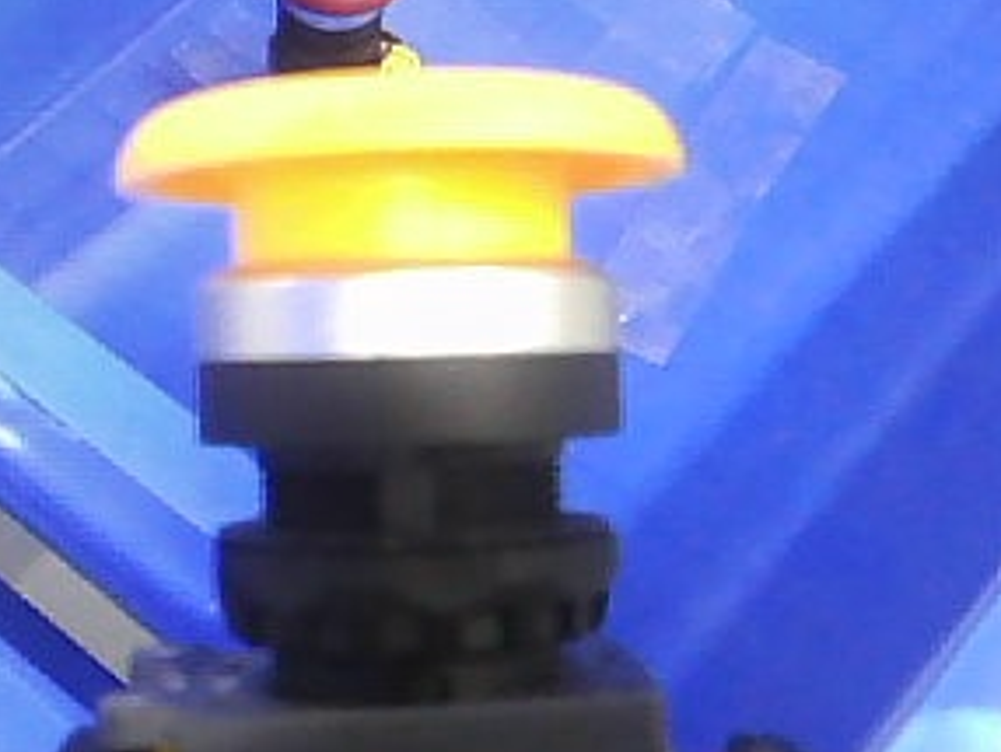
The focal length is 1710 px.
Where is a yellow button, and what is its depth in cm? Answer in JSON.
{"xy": [432, 162], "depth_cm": 10.5}
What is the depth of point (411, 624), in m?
0.104
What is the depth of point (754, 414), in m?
0.479
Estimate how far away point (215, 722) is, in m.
0.105
